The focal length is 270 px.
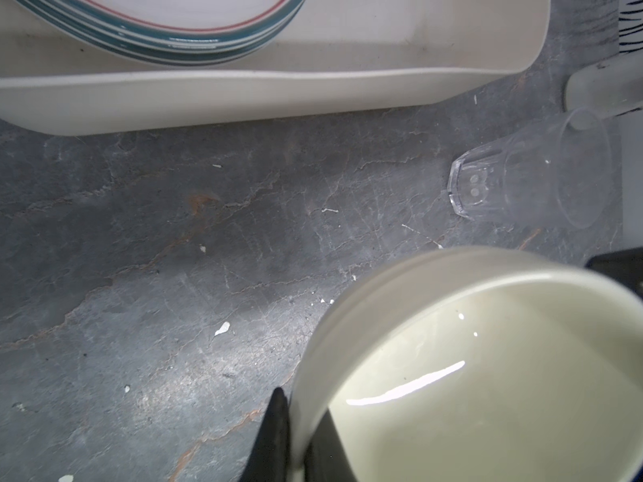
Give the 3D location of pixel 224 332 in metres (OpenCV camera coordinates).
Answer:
(-0.069, 0.061, 0.184)

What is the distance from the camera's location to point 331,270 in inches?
8.82

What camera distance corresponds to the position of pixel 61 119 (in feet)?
0.35

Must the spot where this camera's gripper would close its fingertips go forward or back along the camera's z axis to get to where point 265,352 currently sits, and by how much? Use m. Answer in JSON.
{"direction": "forward", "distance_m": 0.106}

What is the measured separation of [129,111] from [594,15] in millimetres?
589

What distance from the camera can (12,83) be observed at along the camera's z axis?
0.07 m

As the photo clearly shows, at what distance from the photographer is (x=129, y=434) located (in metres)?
0.16

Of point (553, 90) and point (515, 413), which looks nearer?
point (515, 413)

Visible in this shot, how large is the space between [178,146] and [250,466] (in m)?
0.17

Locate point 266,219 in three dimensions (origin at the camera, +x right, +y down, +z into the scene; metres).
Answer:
(-0.041, -0.014, 0.196)

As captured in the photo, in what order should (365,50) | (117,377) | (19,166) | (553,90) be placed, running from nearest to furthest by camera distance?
(19,166) < (117,377) < (365,50) < (553,90)

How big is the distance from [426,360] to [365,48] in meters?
0.22

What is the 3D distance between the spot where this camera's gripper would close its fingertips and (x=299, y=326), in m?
0.12

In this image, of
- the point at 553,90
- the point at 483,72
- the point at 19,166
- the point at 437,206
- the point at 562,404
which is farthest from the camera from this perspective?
the point at 553,90

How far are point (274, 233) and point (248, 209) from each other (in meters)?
0.03

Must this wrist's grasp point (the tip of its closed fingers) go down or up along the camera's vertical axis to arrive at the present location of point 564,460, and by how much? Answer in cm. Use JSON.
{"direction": "down", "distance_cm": 2.3}

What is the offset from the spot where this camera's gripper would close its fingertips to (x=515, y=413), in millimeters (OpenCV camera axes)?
(87, 13, 23)

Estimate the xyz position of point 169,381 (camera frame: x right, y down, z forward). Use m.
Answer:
(-0.100, 0.087, 0.168)

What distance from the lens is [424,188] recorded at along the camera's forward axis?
0.889ft

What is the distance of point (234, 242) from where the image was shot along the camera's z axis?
18.5 cm

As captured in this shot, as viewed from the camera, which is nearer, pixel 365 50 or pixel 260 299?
pixel 260 299

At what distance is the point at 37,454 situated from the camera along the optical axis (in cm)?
13.6

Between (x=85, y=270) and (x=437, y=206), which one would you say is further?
(x=437, y=206)

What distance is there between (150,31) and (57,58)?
2.41 inches

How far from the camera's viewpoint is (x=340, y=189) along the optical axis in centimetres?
22.5

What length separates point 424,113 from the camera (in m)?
0.27

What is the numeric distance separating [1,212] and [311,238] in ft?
0.59
